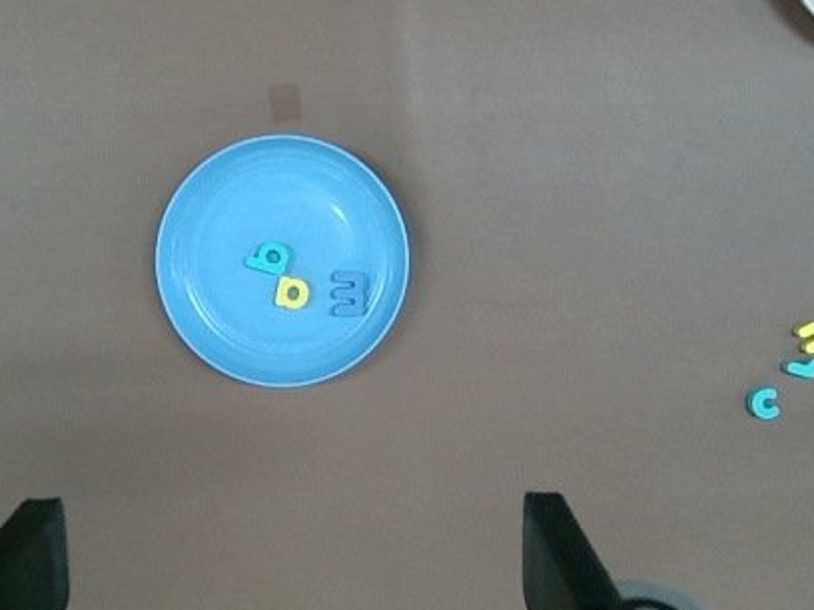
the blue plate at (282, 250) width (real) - 20 centimeters.
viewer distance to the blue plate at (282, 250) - 62 centimeters.
